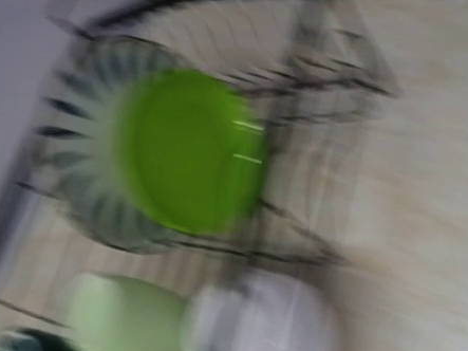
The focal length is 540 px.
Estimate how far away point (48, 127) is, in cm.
44.5
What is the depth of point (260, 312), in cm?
35.7
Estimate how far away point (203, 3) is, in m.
0.806
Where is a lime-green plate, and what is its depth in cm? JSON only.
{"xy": [185, 152], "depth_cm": 49.0}
